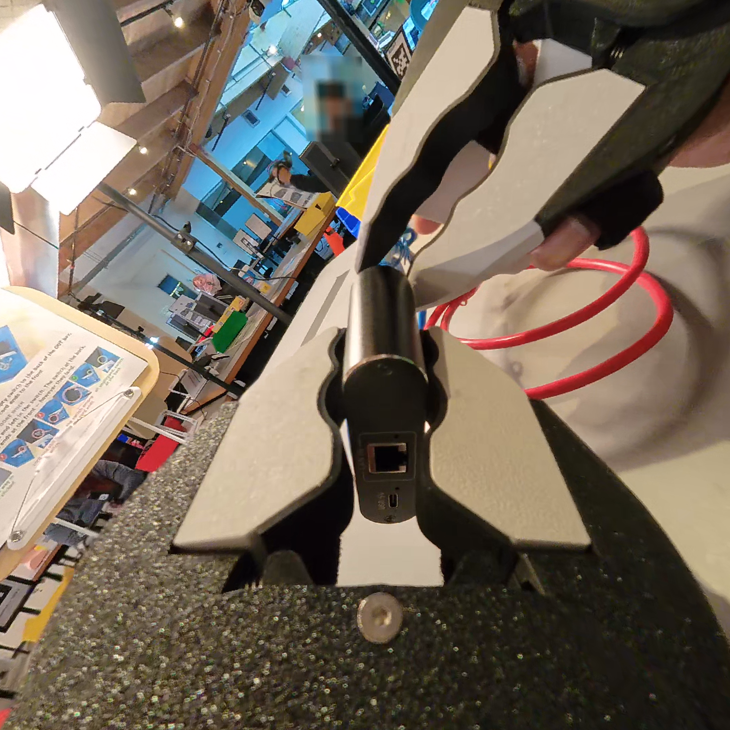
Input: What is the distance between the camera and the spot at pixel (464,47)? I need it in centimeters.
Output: I'd estimate 12.0cm.
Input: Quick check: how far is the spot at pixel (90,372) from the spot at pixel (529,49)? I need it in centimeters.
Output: Looks like 60.6cm.
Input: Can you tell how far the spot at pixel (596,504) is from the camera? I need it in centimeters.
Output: It's 6.6cm away.
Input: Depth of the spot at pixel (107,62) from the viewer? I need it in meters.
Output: Roughly 0.592m from the viewpoint.
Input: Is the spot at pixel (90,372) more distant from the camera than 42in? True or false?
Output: False.
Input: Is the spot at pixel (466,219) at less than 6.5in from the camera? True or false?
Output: True.
